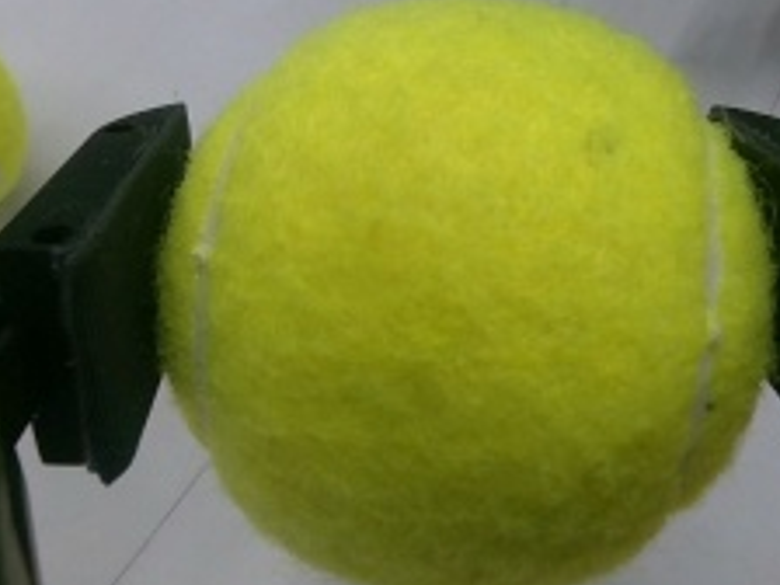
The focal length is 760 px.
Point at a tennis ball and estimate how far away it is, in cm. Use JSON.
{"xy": [464, 262], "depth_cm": 7.2}
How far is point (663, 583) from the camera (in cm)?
19.7
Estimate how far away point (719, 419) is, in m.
0.080
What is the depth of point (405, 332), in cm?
7.2
